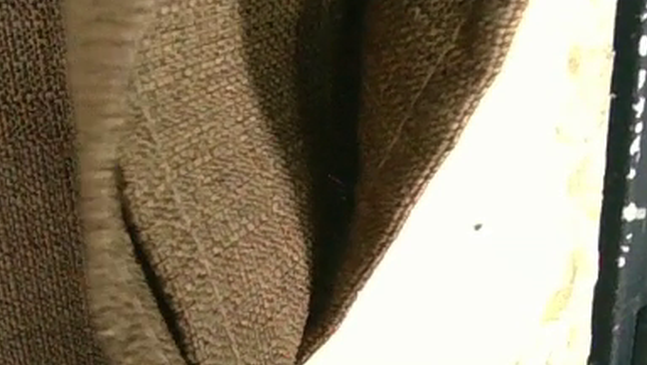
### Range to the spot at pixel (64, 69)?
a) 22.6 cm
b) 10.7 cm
b)

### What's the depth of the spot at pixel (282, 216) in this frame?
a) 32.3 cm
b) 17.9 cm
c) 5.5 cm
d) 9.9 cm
d)

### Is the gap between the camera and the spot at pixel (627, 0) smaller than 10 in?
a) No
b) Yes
b)

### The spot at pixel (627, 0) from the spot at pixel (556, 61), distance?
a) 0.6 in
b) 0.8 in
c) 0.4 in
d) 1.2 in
d)

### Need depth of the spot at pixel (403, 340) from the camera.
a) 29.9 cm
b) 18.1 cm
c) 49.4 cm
b)

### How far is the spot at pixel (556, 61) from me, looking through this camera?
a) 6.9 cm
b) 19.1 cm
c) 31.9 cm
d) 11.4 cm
b)

